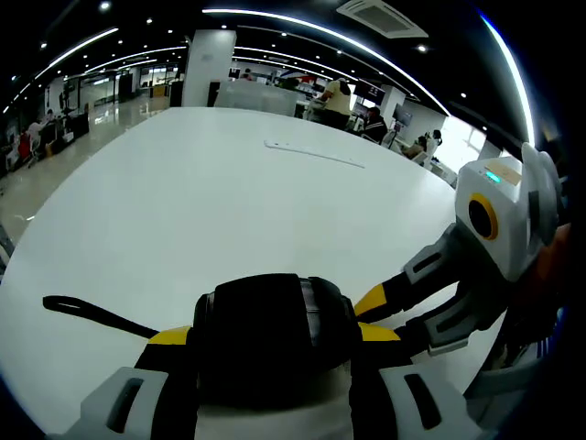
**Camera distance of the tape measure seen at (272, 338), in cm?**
Around 6.3 cm

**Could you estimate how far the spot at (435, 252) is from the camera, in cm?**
Around 12.3 cm

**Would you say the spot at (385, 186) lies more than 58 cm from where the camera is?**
No

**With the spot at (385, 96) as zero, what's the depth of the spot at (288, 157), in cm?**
Around -411.8 cm

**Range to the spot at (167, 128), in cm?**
Around 43.5 cm

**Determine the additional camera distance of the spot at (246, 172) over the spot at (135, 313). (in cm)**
Around 19.1 cm

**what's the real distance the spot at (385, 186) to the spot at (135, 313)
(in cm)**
Around 50.7 cm

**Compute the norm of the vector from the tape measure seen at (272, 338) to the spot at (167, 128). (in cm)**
Around 60.6 cm

